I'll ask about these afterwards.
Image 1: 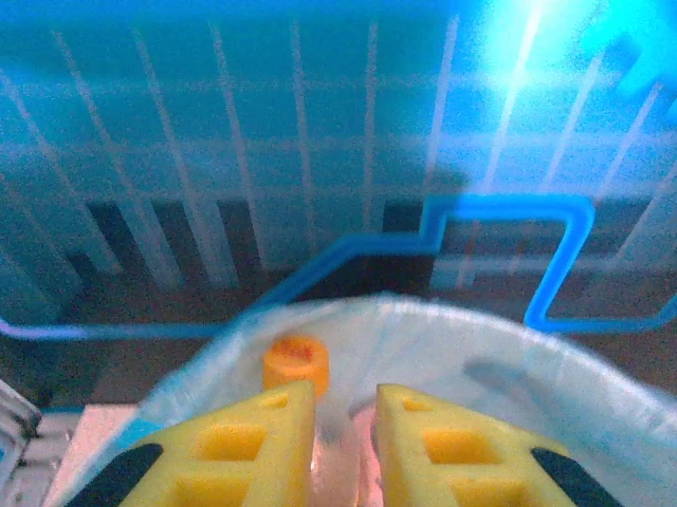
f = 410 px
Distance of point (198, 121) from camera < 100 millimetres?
no

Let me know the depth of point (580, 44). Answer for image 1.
approx. 198 millimetres

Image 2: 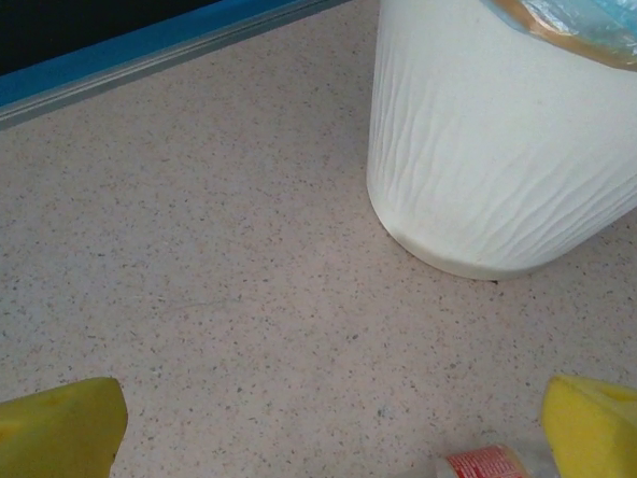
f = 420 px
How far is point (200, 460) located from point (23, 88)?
approx. 487 millimetres

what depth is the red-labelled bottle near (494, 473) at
approx. 264 millimetres

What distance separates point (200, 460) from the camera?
approx. 317 millimetres

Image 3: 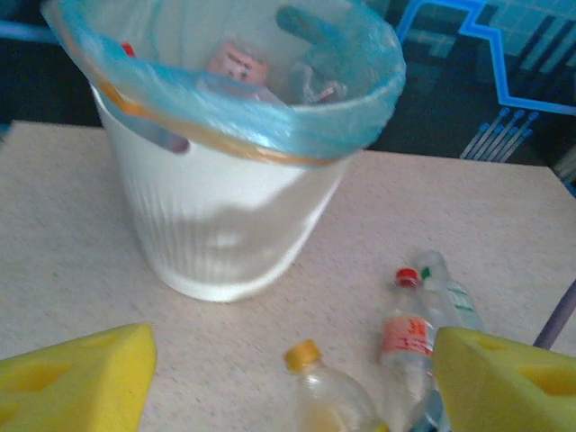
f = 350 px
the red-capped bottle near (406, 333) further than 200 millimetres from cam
yes

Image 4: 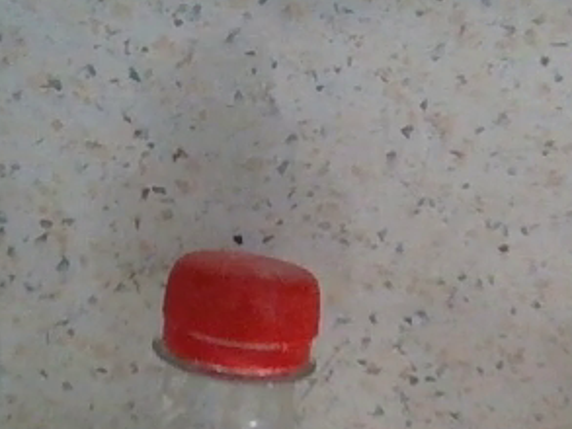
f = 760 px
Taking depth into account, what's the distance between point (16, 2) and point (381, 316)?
approx. 108 millimetres

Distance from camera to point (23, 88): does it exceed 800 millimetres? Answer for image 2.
no

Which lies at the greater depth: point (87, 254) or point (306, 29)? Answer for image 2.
point (306, 29)

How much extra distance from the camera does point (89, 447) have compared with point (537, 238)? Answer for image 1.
approx. 151 millimetres

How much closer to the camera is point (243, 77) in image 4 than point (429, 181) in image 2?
122 millimetres

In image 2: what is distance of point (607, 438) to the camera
approx. 72 millimetres

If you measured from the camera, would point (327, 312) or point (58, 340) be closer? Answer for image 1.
point (327, 312)

